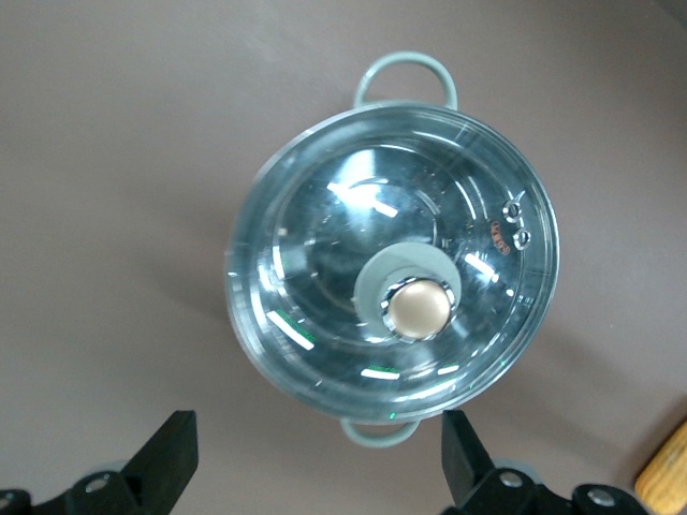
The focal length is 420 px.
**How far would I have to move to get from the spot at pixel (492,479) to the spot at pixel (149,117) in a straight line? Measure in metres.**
0.40 metres

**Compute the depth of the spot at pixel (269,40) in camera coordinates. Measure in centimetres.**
37 centimetres

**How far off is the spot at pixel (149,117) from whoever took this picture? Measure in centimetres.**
38 centimetres

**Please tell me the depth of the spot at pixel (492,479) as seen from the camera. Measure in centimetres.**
11 centimetres

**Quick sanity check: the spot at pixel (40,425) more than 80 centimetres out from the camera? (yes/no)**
no

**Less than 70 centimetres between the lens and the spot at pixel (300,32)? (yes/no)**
yes

